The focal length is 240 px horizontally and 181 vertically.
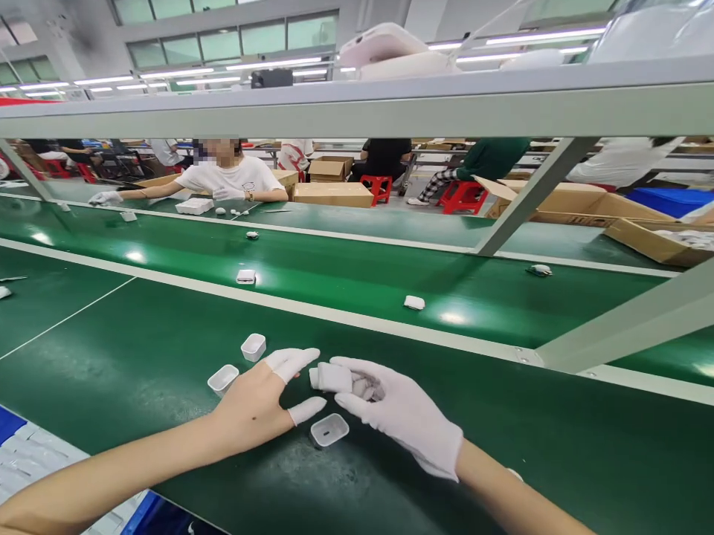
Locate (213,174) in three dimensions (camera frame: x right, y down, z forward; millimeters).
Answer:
(-719, -640, 1055)

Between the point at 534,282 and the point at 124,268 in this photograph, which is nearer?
the point at 124,268

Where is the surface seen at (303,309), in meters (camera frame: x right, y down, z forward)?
(-0.113, 0.120, 0.496)

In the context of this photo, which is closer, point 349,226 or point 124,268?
point 124,268

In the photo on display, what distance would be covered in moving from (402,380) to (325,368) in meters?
0.083

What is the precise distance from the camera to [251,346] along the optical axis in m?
0.347

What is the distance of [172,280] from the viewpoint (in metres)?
0.494

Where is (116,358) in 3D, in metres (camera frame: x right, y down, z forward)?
(-0.404, 0.211, 0.300)

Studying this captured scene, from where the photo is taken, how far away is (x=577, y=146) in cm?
64.6

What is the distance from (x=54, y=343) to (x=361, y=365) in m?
0.555

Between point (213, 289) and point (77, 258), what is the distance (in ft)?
1.594

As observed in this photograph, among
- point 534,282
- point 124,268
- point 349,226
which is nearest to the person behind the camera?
point 124,268

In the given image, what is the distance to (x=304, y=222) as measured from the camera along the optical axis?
942 mm

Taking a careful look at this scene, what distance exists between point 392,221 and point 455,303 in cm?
59.5

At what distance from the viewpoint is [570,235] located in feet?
3.728

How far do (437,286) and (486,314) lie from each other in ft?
0.383

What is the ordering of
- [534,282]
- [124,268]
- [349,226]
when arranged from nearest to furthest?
[124,268], [534,282], [349,226]

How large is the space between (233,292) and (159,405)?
0.984ft

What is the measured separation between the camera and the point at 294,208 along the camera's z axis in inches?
41.02

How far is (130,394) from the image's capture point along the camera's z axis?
263 mm

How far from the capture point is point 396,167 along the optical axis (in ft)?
9.797

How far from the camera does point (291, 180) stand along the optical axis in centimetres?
162.3
